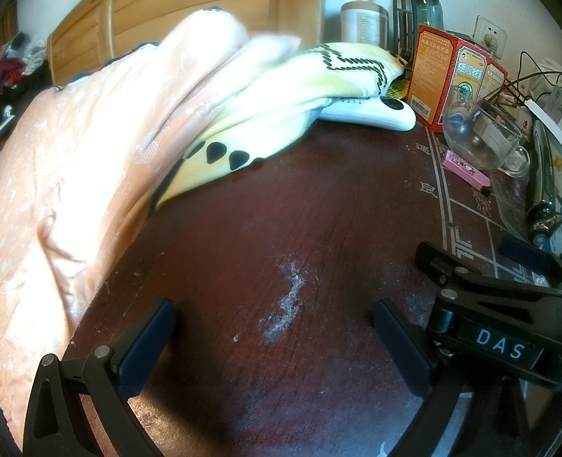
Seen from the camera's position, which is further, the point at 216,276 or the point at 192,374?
the point at 216,276

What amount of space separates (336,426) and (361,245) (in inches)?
4.14

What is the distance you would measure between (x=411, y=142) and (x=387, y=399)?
0.24 meters

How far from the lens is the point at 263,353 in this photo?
0.10m

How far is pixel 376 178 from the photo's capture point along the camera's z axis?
17.6 centimetres

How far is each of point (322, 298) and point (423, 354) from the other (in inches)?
2.55

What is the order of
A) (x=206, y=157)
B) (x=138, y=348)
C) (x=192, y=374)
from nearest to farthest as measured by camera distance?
(x=138, y=348) < (x=192, y=374) < (x=206, y=157)

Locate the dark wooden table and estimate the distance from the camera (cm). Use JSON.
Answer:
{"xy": [277, 216], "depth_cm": 15.1}

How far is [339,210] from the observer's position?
155 mm

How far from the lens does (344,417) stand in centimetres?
8.1

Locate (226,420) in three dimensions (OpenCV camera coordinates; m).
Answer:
(-0.025, 0.089, 0.080)

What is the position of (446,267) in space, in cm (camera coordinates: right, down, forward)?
(8.5, 1.9, 9.7)

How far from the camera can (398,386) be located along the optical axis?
0.288ft

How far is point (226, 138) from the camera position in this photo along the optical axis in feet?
0.55

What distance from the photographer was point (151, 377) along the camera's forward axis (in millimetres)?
89

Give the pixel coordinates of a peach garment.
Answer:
[68, 162]

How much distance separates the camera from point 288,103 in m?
0.17

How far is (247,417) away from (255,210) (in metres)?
0.12

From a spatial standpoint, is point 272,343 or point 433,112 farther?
point 433,112
